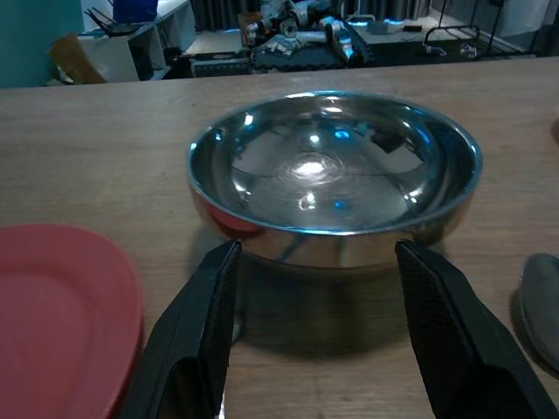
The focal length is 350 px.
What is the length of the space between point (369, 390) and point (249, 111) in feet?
0.626

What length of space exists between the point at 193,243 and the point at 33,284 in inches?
3.37

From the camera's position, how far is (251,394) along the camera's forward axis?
14.6 cm

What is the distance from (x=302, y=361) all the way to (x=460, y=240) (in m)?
0.121

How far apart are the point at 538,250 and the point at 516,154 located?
0.397 feet

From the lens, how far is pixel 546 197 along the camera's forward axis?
237mm

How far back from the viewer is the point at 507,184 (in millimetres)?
252

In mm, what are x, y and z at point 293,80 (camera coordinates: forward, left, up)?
(479, -19, 169)

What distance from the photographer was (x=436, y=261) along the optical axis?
0.291ft

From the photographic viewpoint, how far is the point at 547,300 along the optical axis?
162 millimetres

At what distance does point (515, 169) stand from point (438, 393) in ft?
0.822

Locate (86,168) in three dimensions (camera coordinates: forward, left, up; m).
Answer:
(0.316, 0.172, 0.033)

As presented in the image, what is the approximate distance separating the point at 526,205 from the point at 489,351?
0.208 metres

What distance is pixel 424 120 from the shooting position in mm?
224

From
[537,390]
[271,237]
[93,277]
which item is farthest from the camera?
[93,277]

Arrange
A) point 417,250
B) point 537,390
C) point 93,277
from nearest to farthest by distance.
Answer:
point 537,390 → point 417,250 → point 93,277

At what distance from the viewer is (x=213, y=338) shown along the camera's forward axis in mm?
72

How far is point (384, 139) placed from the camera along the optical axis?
24.3cm

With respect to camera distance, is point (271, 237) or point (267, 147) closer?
point (271, 237)

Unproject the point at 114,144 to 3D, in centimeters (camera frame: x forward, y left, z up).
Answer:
(35.3, 16.4, 6.2)

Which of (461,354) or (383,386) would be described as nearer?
(461,354)

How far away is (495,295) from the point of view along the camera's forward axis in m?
0.176
